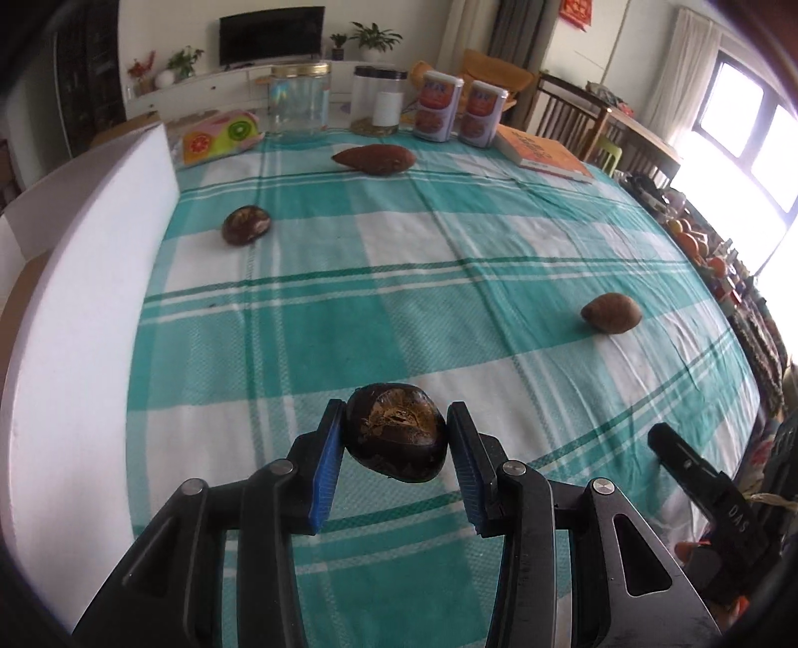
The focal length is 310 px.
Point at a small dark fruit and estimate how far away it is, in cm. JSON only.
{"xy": [394, 430], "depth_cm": 9.7}
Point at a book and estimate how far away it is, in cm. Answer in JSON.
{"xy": [530, 151], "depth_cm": 44.9}
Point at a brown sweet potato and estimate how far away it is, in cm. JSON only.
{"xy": [375, 158], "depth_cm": 31.8}
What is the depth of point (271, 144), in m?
0.367
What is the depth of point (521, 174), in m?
0.426
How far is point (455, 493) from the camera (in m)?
0.155
